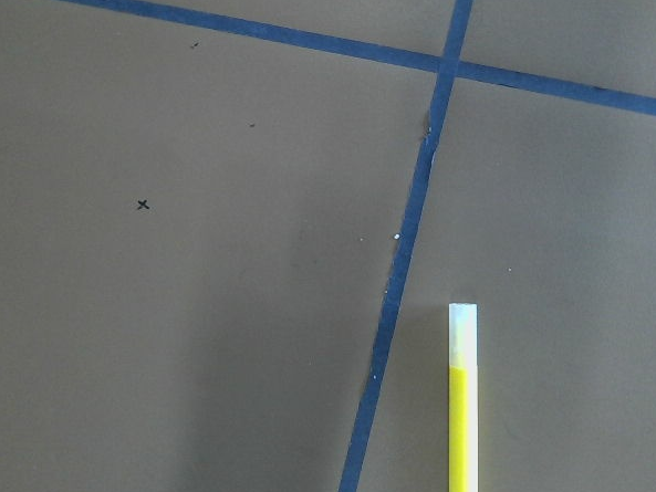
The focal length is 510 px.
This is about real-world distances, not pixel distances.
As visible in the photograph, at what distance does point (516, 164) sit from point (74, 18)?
0.985ft

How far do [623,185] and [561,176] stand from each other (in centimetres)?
3.6

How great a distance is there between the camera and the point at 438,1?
0.313 metres

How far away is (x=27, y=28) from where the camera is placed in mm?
342

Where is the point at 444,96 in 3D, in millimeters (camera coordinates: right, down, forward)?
(71, -91, 310)

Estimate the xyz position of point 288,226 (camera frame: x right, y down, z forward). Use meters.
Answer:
(-0.025, -0.012, 0.317)

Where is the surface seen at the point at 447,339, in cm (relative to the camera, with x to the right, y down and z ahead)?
(7.1, 5.6, 30.3)

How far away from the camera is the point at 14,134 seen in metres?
0.339

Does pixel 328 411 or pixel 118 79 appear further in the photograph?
pixel 118 79

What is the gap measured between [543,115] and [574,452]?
0.198 metres

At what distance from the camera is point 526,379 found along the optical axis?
11.71 inches

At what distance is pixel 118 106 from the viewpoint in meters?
0.332

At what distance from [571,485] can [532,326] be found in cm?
9.3

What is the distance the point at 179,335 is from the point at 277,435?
0.085m

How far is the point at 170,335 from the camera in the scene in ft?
1.054

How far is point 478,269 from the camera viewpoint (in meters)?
0.303

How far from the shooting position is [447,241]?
0.306m

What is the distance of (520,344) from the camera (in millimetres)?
299

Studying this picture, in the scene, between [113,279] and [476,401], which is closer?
[476,401]

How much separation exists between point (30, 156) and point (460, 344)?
0.299m
